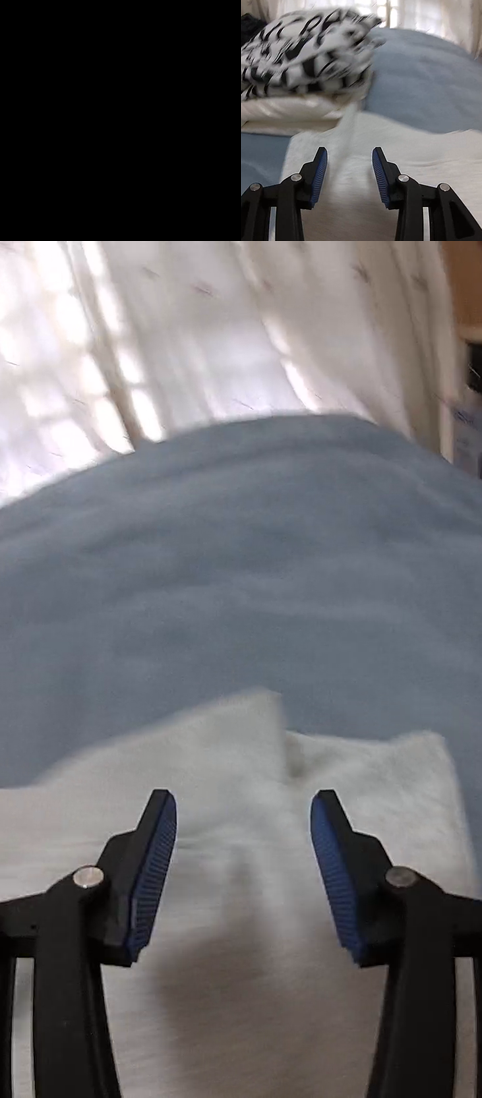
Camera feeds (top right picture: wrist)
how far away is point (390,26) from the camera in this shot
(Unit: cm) 93.6 cm
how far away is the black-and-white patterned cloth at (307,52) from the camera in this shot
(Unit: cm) 14.5 cm
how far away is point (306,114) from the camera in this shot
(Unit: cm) 19.0 cm
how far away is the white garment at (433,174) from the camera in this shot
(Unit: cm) 14.9 cm
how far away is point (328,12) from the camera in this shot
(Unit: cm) 22.7 cm
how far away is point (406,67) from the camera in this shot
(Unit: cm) 41.6 cm
